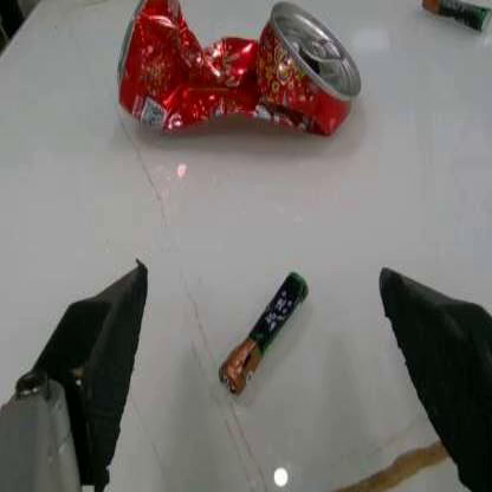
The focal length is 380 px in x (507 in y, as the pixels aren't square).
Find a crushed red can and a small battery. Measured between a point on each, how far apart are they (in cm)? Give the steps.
Crushed red can: pixel (293, 77), depth ≈ 18.0 cm
Small battery: pixel (235, 371), depth ≈ 13.3 cm
Offset in the image plane ≈ 10.0 cm
Depth offset = 18.0 - 13.3 = 4.7 cm
Distance = √(offset in the image plane² + depth offset²) = √(10.0² + 4.7²) = 11.0 cm
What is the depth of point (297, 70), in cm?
17.9
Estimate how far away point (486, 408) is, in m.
0.083
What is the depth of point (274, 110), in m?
0.193
